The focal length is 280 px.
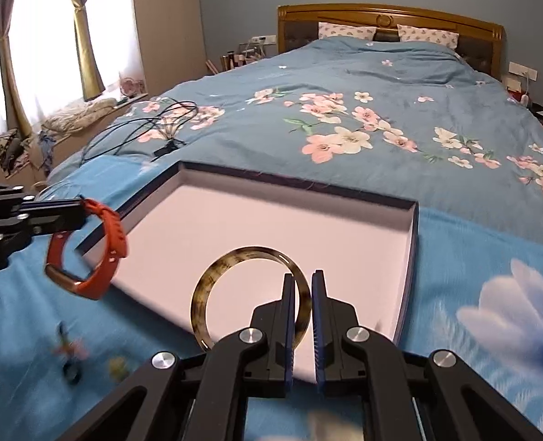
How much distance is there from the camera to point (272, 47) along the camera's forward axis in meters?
2.20

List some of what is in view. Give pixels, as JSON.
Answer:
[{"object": "tortoiseshell bangle", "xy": [226, 276]}]

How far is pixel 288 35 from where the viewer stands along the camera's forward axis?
197.3 centimetres

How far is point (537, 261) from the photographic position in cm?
18.8

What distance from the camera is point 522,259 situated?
0.20 m

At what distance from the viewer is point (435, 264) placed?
0.21m

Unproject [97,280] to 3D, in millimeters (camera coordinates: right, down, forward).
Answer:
(-103, 35, 139)

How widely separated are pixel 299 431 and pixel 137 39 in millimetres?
2694

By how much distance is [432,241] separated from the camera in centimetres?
23.4

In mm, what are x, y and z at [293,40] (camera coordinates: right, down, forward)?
(145, -1487, 1977)

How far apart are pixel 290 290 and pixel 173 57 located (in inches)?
112.17

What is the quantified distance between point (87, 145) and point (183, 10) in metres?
2.14

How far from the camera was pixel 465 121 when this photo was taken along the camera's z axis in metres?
0.71

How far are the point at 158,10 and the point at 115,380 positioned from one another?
2797mm

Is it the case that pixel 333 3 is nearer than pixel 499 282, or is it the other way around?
pixel 499 282

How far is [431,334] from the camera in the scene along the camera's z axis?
17.0 cm

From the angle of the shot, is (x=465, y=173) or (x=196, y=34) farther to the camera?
(x=196, y=34)

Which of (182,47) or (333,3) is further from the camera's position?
(182,47)
